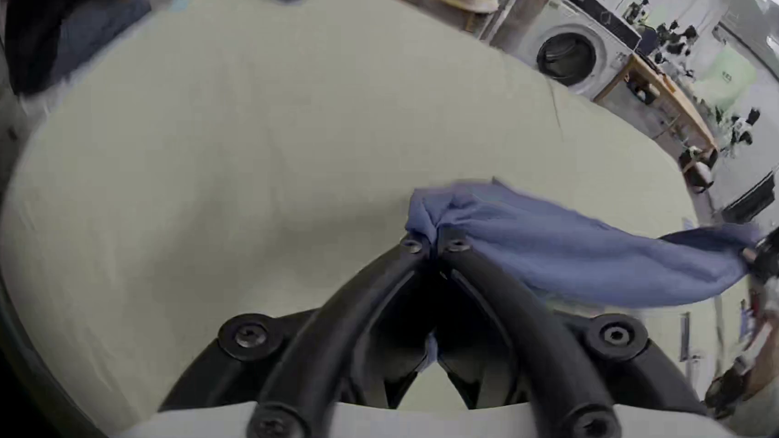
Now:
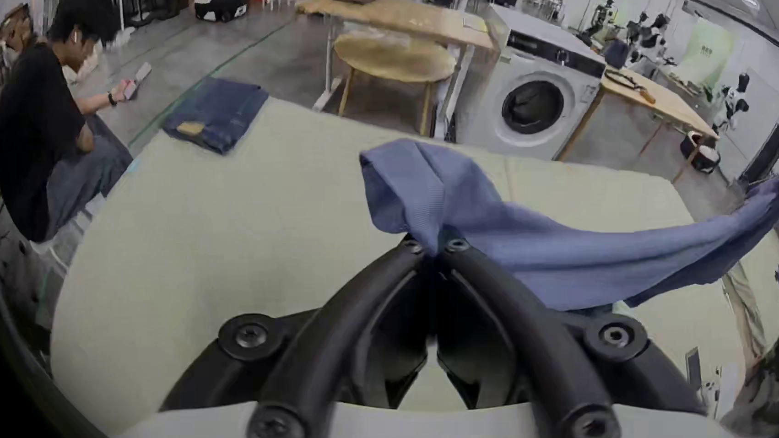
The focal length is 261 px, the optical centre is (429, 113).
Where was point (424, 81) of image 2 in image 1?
[469, 10]
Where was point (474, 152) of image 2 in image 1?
[525, 66]
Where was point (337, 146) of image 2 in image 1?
[401, 25]
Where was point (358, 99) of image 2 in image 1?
hidden
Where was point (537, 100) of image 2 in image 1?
[568, 59]
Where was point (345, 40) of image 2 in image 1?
out of view
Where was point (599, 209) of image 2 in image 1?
[625, 150]
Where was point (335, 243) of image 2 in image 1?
[403, 93]
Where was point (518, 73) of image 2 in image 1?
[562, 21]
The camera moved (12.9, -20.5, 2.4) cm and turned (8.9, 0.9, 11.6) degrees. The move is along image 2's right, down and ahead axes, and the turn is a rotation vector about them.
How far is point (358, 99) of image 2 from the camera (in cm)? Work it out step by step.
Match in image 1: hidden, so can't triangulate
Depth by eye: about 179.8 cm
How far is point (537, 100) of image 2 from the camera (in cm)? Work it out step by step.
Match in image 1: (568, 59)
Lens distortion: too large to triangulate
Depth by eye: about 133.1 cm
